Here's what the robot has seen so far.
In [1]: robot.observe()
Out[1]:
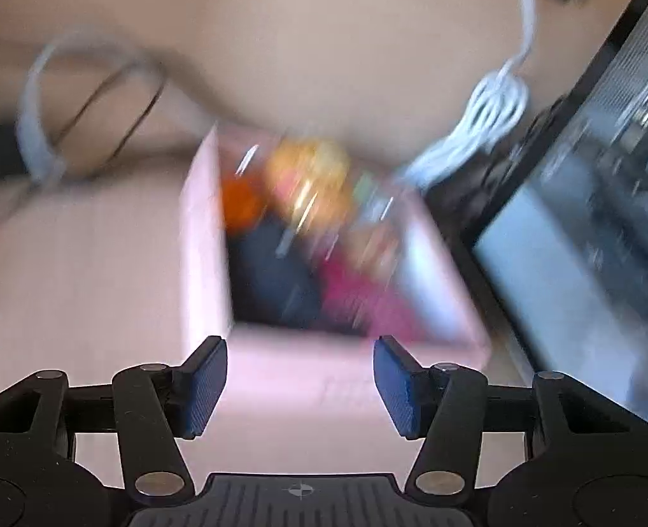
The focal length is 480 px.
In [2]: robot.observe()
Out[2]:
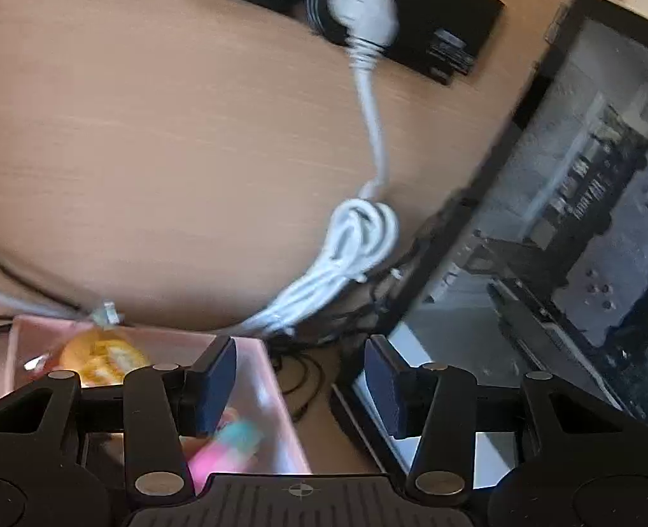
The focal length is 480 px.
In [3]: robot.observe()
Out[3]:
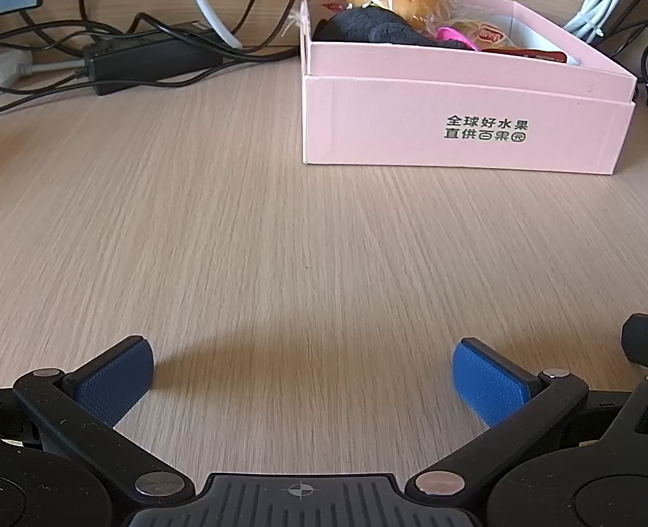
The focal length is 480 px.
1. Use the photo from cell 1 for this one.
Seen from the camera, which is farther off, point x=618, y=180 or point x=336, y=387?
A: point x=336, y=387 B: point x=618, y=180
B
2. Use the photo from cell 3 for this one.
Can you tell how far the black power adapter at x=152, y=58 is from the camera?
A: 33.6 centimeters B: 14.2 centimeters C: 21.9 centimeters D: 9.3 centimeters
A
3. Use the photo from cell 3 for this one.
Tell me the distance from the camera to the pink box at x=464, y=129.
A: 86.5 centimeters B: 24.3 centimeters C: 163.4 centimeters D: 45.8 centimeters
B
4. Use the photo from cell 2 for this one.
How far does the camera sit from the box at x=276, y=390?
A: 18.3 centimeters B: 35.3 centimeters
B
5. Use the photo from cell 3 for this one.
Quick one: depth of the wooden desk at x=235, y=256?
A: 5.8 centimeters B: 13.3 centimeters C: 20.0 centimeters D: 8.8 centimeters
C
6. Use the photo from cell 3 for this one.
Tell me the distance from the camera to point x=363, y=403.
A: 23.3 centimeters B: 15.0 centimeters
B
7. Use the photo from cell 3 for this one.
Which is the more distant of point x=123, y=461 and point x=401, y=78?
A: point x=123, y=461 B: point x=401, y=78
B
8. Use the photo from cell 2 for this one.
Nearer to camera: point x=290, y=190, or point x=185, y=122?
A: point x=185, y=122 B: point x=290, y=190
A
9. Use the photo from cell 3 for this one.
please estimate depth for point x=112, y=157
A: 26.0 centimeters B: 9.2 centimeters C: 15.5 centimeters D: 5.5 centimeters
A
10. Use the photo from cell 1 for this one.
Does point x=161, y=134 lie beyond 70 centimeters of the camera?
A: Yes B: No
B
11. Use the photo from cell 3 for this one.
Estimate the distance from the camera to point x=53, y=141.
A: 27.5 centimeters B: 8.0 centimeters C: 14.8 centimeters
A
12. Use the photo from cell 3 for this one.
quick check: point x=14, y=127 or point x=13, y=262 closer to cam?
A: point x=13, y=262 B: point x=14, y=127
A
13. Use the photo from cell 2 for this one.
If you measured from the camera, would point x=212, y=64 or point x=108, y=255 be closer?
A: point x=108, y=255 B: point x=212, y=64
B
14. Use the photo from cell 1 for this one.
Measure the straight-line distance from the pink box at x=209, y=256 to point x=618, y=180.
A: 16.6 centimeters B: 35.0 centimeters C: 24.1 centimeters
B
